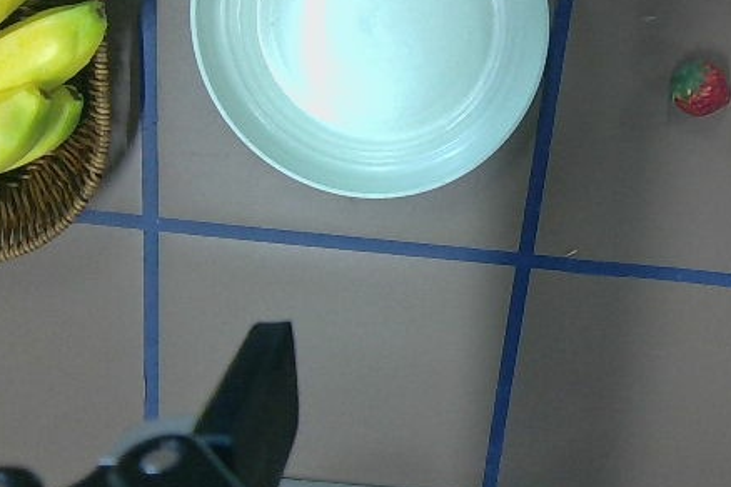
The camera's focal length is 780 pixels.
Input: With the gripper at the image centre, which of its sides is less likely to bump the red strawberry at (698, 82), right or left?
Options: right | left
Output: left
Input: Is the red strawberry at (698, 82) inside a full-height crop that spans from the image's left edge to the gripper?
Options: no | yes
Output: no
